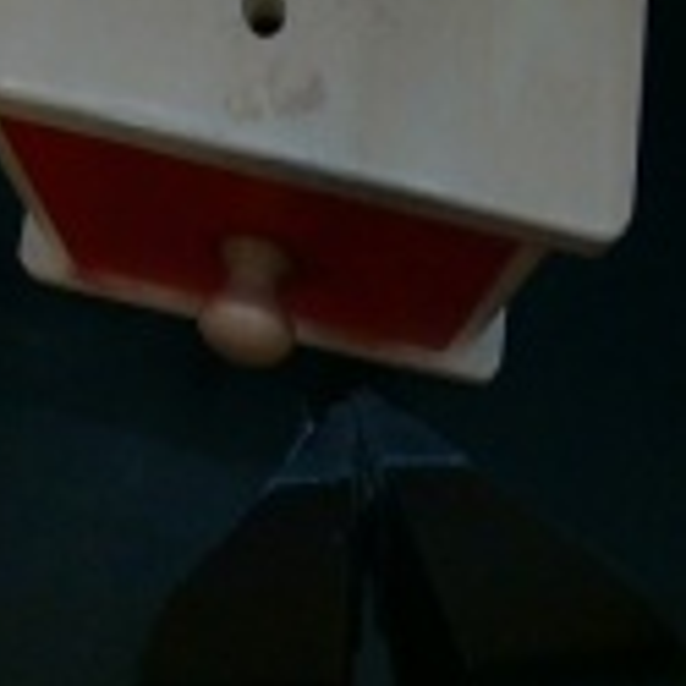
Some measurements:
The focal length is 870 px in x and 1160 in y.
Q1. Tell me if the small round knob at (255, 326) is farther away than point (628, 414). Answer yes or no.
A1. No.

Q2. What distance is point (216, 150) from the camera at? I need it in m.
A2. 0.167

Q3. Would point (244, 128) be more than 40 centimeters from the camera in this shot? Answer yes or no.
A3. No.

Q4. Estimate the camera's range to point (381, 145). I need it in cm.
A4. 16.7

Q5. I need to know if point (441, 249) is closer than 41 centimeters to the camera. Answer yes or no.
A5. Yes.

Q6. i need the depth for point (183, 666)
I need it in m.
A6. 0.078

